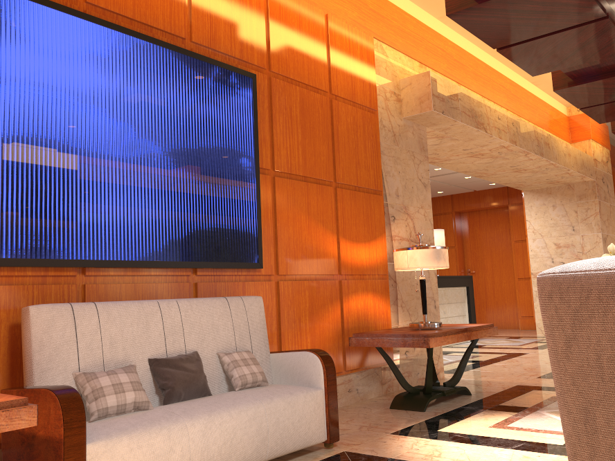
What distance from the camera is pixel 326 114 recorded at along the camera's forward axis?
531cm

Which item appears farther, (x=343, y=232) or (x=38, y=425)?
(x=343, y=232)

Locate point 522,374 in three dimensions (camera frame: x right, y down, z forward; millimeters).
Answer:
(2259, 1515, 6514)

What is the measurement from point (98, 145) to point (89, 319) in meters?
1.01

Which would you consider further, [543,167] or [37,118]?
[543,167]

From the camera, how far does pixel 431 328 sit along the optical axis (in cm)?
515

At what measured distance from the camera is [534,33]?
227 inches

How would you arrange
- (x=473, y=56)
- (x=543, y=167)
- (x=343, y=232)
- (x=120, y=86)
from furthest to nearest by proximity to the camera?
(x=543, y=167) → (x=473, y=56) → (x=343, y=232) → (x=120, y=86)

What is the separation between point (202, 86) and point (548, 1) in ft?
10.0

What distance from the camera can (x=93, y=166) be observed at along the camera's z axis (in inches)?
135

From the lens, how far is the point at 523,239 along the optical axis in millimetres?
13079

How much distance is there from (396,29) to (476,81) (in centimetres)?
202

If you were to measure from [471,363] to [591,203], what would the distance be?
16.5 ft

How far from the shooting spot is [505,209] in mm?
13718

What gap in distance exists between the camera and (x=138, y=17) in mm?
3832

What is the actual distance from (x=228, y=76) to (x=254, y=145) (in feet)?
1.72

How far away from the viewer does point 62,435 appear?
7.99 ft

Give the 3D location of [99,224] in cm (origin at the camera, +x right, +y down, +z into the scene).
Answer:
(-116, -3, 342)

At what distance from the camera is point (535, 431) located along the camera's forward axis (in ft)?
13.0

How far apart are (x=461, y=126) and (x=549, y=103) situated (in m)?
4.53

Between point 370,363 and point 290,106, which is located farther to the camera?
point 370,363

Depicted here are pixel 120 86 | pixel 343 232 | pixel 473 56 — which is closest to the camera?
pixel 120 86

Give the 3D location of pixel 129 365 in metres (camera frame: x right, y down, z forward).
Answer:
(-0.90, 0.68, 3.12)
